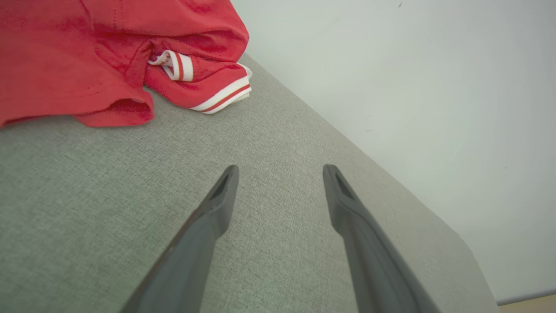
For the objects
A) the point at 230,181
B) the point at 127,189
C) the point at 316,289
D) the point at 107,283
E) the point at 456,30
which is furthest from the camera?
the point at 456,30

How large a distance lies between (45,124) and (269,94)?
0.267 meters

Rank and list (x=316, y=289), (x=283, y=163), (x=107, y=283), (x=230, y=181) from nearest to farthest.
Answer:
(x=230, y=181) → (x=107, y=283) → (x=316, y=289) → (x=283, y=163)

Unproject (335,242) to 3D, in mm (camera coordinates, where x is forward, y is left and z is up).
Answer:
(233, -64, -85)

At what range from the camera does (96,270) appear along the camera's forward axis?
119 millimetres

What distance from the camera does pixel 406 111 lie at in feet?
1.849

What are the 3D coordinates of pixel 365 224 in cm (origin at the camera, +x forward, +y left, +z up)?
(7.5, -3.1, -2.1)

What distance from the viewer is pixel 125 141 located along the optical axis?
0.533 ft

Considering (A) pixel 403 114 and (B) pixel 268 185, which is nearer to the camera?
(B) pixel 268 185

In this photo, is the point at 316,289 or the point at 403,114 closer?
the point at 316,289

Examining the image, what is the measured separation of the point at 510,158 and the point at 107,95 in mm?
914

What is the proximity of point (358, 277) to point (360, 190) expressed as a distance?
0.934 ft

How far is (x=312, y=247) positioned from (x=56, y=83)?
243 millimetres

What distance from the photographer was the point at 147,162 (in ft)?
0.539

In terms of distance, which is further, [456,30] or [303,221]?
[456,30]

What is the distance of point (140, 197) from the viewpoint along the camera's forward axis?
0.149m

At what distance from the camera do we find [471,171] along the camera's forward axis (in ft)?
2.057

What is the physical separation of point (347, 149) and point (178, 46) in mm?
327

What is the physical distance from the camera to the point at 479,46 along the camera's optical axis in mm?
449

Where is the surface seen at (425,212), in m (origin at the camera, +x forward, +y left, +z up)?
(0.489, -0.348, -0.109)

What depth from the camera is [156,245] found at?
141 millimetres

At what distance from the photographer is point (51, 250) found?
0.112 m

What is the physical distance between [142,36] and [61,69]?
6.4 cm
